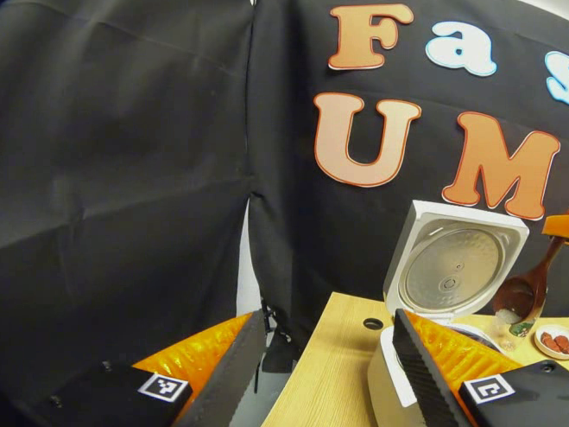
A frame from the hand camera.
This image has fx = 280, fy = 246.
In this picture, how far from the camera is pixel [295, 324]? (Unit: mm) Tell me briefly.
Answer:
About 1143 millimeters from the camera.
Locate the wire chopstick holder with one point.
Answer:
I'd need a view that shows the wire chopstick holder, and this one doesn't.
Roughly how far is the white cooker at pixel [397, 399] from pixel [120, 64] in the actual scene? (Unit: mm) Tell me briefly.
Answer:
Just about 780 millimeters.
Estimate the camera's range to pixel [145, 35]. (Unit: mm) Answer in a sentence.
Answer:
Pixel [145, 35] sits about 421 millimeters away.
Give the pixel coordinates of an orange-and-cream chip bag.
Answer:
I can't tell, because I don't see any orange-and-cream chip bag.
